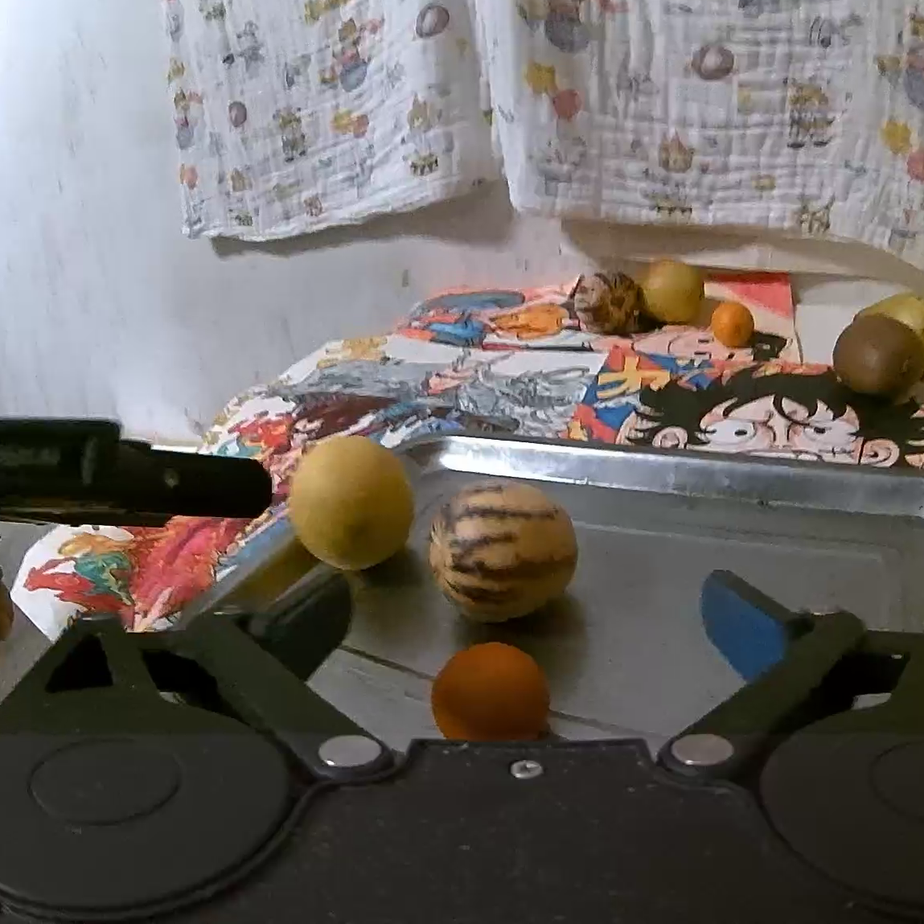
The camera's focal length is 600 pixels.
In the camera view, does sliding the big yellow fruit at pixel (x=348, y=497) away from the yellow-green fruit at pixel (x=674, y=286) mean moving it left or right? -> left
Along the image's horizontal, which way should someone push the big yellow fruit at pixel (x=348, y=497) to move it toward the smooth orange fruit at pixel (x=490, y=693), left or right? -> right
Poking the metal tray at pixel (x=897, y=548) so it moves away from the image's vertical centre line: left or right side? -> left
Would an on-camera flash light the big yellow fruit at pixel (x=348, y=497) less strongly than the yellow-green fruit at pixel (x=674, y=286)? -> no
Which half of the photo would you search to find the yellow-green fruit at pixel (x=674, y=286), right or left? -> right
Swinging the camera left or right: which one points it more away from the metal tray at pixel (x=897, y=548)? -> left
